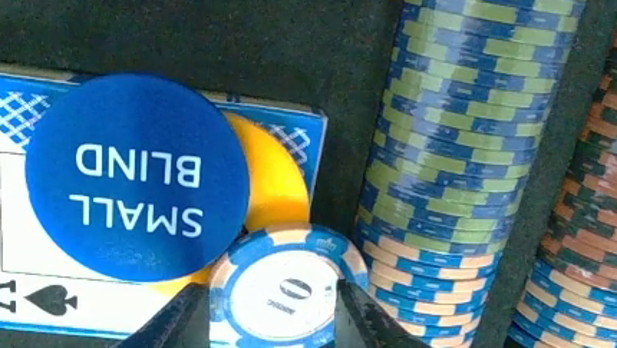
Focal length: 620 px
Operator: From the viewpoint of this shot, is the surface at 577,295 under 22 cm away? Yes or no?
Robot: yes
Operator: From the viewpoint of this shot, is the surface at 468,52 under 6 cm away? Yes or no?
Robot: no
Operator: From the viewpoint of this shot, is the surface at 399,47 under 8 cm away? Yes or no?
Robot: no
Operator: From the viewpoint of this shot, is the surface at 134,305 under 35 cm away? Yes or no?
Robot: yes
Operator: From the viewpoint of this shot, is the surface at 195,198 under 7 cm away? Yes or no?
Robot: no
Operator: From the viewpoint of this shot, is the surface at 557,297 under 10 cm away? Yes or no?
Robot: no
